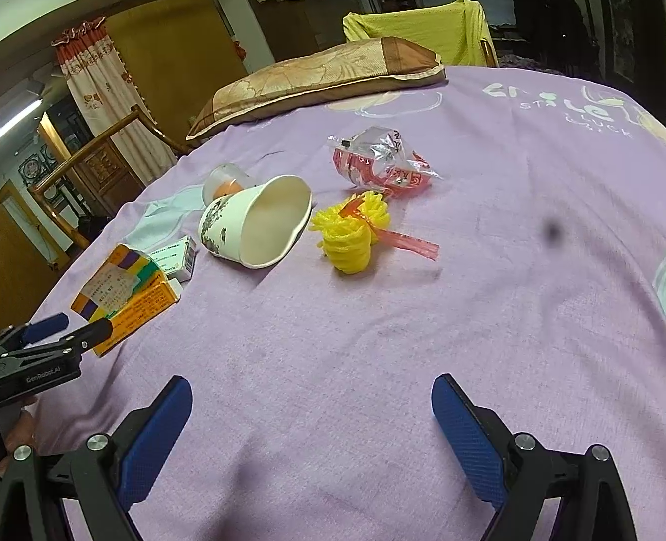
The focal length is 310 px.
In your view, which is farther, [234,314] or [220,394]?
[234,314]

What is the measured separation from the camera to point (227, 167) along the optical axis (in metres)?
0.299

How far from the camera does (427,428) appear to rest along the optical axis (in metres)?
0.117

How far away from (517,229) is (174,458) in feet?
0.852

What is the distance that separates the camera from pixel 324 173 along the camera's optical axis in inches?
12.38

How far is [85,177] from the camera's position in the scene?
2.624 ft

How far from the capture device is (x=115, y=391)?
18.1 cm

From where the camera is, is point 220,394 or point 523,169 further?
point 523,169

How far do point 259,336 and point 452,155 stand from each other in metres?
0.243

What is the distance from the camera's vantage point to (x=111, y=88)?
1.256 meters

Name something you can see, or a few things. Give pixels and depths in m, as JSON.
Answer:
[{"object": "orange box", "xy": [128, 293], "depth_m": 0.215}, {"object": "paper cup", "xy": [257, 223], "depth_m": 0.216}]

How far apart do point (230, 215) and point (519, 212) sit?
0.215m

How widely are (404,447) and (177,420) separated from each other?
93mm

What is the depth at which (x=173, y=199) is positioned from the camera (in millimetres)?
412

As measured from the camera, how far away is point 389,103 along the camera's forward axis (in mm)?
458

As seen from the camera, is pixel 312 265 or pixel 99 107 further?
pixel 99 107

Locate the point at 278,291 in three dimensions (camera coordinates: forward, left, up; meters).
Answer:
(0.207, 0.037, -0.014)

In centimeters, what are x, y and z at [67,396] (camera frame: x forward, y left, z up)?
(18.6, 24.4, -11.2)
